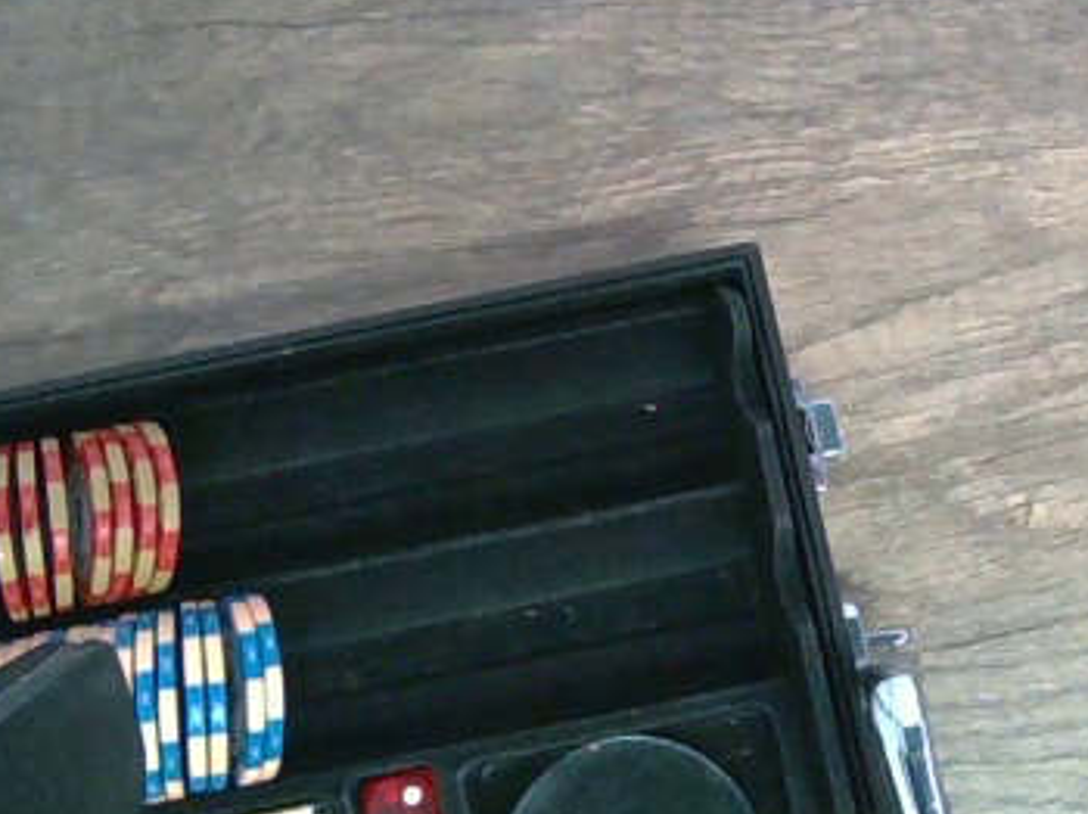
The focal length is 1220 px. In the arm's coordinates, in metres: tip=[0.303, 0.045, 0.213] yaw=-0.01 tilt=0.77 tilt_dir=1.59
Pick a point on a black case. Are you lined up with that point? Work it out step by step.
Black case: at (517, 517)
Spot straight below the gripper: (731, 696)
Offset right in the picture ≈ -0.050 m
Offset up in the picture ≈ 0.041 m
Picture right, in the arm's axes = (cos(yaw), sin(yaw)) = (cos(-0.01), sin(-0.01)) = (1.000, -0.010)
Picture up, in the arm's axes = (-sin(yaw), cos(yaw)) = (0.010, 1.000)
Move = offset right × picture right + offset up × picture up = -0.050 × (1.000, -0.010) + 0.041 × (0.010, 1.000) = (-0.050, 0.042) m
New position = tip + move = (0.303, 0.045) + (-0.050, 0.042) = (0.253, 0.087) m
Length of the move = √((-0.050)² + 0.042²) = 0.065 m
Lined up (within 0.02 m)? 0.065 ≥ 0.02, so no
